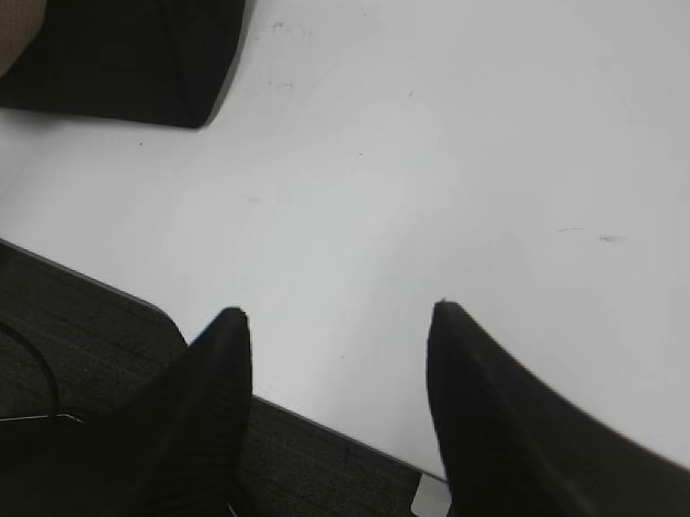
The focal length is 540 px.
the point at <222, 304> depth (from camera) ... 34.0 centimeters.
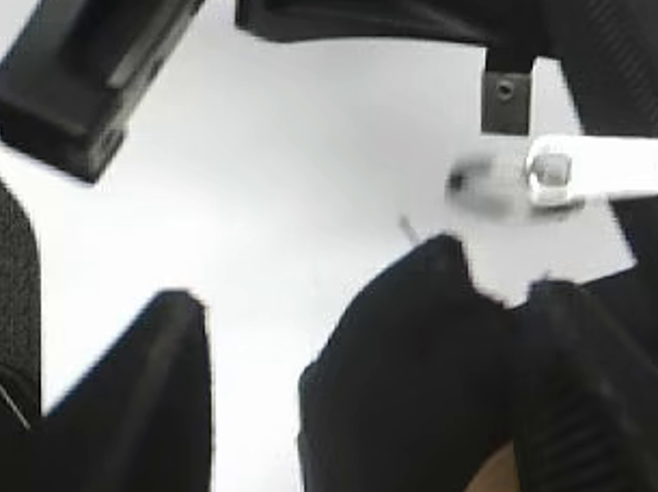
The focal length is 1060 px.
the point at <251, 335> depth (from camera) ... 36.5 centimeters.
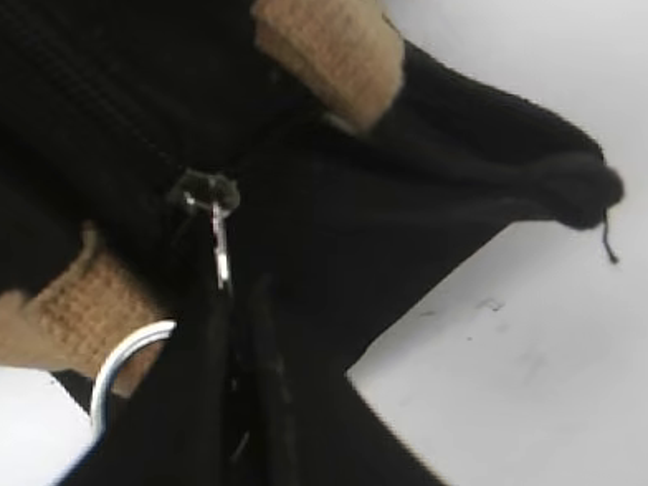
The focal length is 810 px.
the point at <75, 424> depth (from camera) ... 31.0 centimeters.
